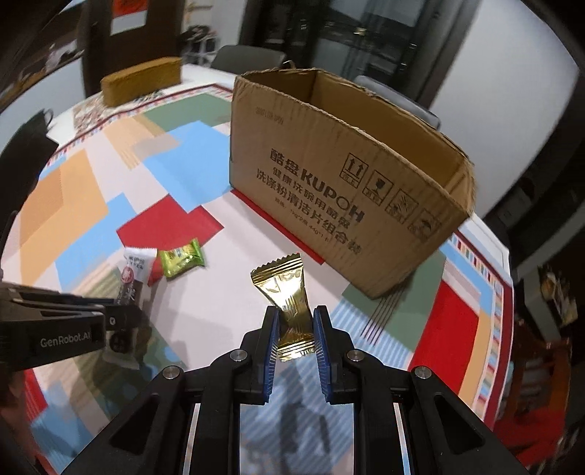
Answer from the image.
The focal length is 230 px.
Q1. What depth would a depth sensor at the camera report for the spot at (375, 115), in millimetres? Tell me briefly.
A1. I'd say 233 mm.

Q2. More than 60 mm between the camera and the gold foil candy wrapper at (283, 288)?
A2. yes

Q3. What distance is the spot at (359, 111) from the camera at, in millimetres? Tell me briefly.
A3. 242 mm from the camera.

